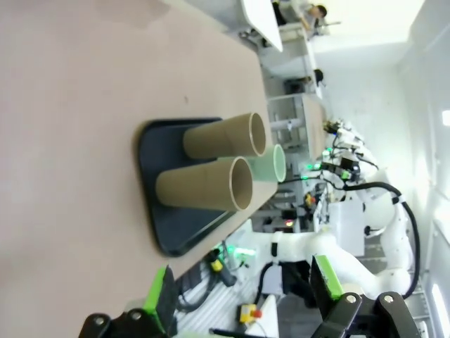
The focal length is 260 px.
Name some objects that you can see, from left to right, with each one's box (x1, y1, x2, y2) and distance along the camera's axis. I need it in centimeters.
1. white table: [0, 0, 278, 338]; 31.8 cm
2. black tray: [137, 118, 234, 257]; 49.1 cm
3. brown cup: [156, 157, 252, 211]; 36.4 cm
4. brown cup: [184, 113, 266, 159]; 44.7 cm
5. white table: [240, 0, 283, 51]; 114.8 cm
6. light green cup: [245, 144, 286, 182]; 55.5 cm
7. white table: [267, 93, 326, 160]; 246.2 cm

